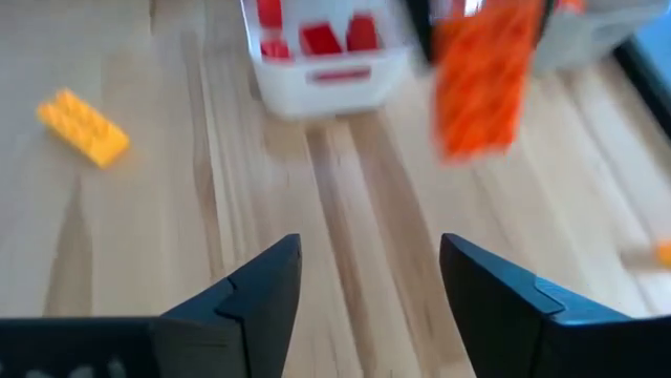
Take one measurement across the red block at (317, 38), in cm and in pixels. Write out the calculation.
Physical size ≈ 3.6 cm
Opposite edges: (300, 41), (335, 37)
Apparent size = √((335 − 300)² + (41 − 37)²) = 35 px
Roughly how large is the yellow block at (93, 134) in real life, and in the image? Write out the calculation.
Physical size ≈ 6.7 cm
Opposite edges: (50, 101), (117, 153)
Apparent size = √((117 − 50)² + (153 − 101)²) = 85 px
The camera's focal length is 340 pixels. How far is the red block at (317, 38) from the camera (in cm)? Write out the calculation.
Depth = focal length × physical size ÷ apparent size = 340 × 3.6 ÷ 35 = 35.0 cm
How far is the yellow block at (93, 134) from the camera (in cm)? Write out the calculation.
Depth = focal length × physical size ÷ apparent size = 340 × 6.7 ÷ 85 = 26.8 cm
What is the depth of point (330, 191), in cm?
30.8
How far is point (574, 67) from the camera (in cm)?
41.4
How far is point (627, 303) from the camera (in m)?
0.306
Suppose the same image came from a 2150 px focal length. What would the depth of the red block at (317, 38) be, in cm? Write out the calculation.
Depth = focal length × physical size ÷ apparent size = 2150 × 3.6 ÷ 35 = 221.1 cm
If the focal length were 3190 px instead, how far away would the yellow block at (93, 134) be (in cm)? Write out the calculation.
Depth = focal length × physical size ÷ apparent size = 3190 × 6.7 ÷ 85 = 251.4 cm
